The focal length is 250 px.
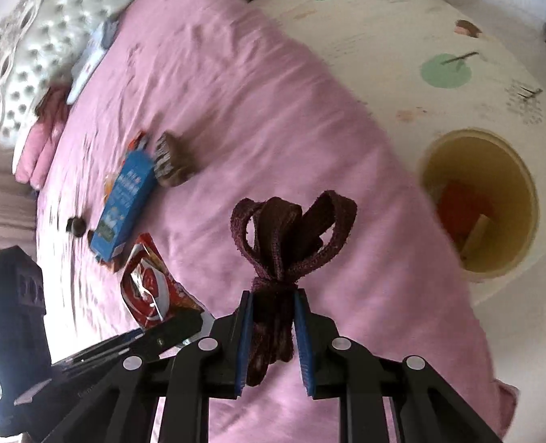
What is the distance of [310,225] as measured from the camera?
0.363ft

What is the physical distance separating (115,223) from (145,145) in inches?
5.83

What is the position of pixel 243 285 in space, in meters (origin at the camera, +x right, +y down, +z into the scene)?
(-0.029, 0.064, 0.241)

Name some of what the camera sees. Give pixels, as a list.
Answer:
- knotted dark maroon cloth strip [289,226]
- tufted headboard [32,53]
- yellow round bin [523,206]
- patterned floor mat [455,45]

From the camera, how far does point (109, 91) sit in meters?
0.580

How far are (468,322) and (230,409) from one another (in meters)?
0.267

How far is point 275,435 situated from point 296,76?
1.330 ft

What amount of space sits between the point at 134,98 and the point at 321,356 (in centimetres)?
59.0

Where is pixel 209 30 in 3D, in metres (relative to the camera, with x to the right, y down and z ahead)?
(-0.118, -0.364, 0.353)

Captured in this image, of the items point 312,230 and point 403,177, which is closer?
point 312,230

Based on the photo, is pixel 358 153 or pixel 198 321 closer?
pixel 198 321

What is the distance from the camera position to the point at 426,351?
0.489 ft

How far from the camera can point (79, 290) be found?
504 mm

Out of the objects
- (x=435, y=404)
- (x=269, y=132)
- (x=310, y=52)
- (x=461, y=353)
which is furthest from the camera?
(x=310, y=52)

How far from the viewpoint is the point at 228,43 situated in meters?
0.322

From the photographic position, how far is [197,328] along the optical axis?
0.162 m

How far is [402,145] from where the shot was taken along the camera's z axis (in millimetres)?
653

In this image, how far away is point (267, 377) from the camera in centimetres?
21.3
